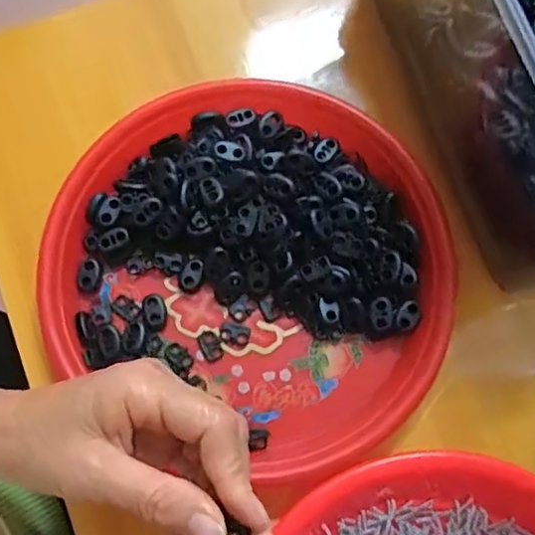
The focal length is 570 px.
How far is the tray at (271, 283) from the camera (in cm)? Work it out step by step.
Edges: (36, 281), (455, 281)
Physical span ~ 24.8 cm
Span in pixels = 455 - 36 = 419 px
Depth = focal length * physical span / span in pixels = 570 * 24.8 / 419 = 33.7 cm
